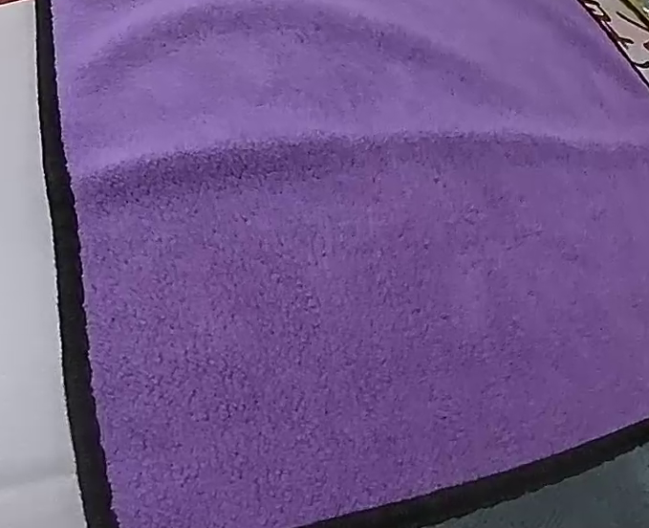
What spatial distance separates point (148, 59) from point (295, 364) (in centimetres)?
12.9

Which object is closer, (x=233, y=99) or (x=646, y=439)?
(x=646, y=439)

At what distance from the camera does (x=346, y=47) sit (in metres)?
0.230

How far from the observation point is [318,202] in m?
0.186

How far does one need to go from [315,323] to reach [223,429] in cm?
4.0

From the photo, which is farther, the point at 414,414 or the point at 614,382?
the point at 614,382

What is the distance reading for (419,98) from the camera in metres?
0.223

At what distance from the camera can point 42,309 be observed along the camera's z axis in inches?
6.07

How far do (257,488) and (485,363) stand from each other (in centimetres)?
7.8

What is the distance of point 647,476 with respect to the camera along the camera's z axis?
0.154m

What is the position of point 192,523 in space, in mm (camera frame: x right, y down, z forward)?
(-31, 62, 130)

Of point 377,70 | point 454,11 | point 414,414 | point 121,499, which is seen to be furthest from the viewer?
point 454,11

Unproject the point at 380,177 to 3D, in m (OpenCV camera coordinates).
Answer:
(0.019, -0.029, 0.197)

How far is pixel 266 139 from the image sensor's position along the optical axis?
0.638 ft

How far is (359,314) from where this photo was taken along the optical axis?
169mm

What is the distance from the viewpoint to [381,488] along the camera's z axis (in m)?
0.145

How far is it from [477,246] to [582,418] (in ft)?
0.210
